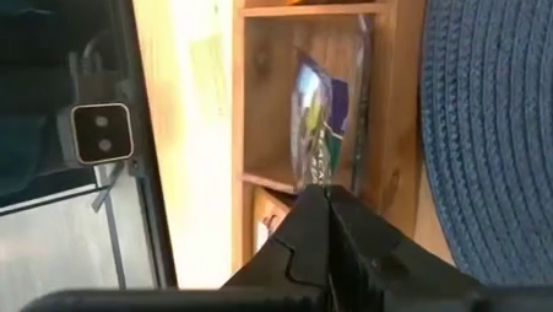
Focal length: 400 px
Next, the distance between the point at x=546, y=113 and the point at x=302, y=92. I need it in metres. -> about 0.095 metres
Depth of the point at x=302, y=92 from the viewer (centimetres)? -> about 15.4 centimetres
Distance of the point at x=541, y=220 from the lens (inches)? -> about 6.2 inches
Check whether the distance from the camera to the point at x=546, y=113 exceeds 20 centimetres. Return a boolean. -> false
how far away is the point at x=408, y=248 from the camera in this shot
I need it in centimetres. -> about 7.1 centimetres
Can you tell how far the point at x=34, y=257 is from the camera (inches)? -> about 95.0 inches
